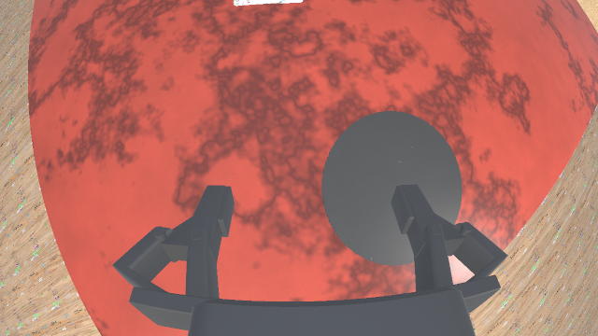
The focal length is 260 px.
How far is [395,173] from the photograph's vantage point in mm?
155

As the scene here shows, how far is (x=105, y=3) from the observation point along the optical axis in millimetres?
169

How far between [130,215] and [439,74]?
24.2cm

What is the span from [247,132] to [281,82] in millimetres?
39

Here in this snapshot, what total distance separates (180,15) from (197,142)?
10.9 centimetres

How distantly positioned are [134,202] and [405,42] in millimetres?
224

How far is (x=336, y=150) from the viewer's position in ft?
0.507

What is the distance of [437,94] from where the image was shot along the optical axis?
6.67 inches

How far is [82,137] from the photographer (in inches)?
5.92

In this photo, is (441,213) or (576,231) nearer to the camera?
(441,213)

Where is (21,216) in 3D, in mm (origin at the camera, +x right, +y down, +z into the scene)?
(-1244, 215, 687)

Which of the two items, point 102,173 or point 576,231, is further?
point 576,231

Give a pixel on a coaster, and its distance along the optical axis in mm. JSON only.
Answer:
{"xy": [375, 176], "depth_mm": 154}

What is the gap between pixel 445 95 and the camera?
17.0cm

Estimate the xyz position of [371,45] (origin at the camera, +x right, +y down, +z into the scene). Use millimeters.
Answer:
(53, -89, 172)

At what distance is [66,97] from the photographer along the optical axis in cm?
15.4

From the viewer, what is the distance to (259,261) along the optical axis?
14.7cm

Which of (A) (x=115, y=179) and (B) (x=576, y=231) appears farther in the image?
(B) (x=576, y=231)
